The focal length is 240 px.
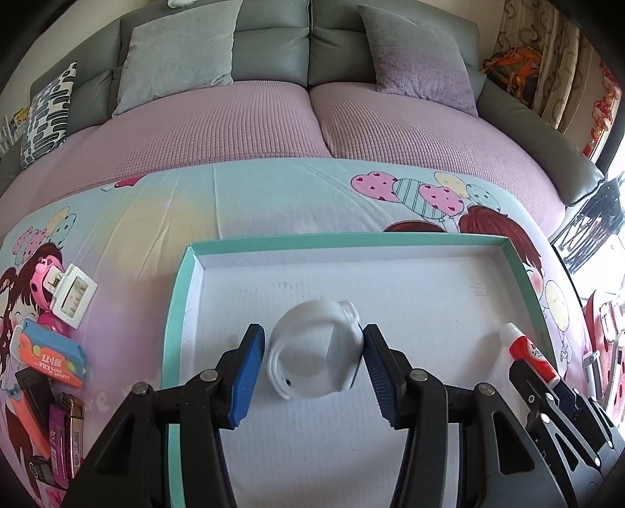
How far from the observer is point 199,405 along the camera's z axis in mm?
60

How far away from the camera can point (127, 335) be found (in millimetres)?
144

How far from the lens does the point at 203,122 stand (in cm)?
34.8

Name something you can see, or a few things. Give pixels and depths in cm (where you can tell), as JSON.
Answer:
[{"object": "white ring-shaped holder", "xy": [313, 348]}, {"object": "tray", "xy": [184, 313], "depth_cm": 14.1}]

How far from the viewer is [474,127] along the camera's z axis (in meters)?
0.468

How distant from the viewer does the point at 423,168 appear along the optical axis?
29.3 centimetres

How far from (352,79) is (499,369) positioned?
842 mm

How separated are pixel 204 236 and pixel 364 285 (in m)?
0.141

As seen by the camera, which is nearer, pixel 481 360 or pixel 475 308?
pixel 481 360

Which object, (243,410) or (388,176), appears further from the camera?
(388,176)

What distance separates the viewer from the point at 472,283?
184 millimetres

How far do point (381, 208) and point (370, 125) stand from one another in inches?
9.84

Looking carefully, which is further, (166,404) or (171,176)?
(171,176)

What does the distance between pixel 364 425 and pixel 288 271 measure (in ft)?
0.396

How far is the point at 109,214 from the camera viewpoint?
209 mm

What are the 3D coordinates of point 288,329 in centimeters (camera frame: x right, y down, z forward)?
(-1.1, 2.9, 11.3)

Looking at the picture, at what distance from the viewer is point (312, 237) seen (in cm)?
16.6

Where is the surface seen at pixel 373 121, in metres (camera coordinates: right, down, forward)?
(0.117, -0.277, 0.379)
